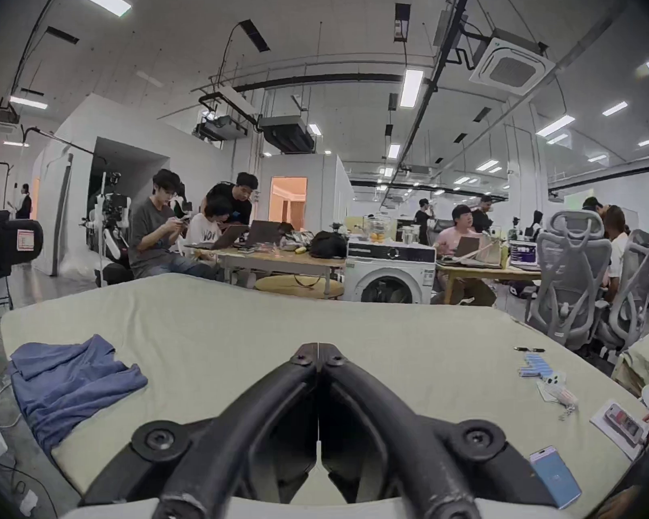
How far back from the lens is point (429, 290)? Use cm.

About 139.3cm.

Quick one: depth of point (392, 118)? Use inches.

It's 269.9in away.

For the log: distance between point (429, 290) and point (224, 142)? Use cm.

About 665.0cm, straight-line.

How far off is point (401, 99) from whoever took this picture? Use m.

I'd estimate 3.362m.

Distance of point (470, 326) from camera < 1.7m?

yes

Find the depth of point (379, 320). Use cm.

The depth is 90.0cm.

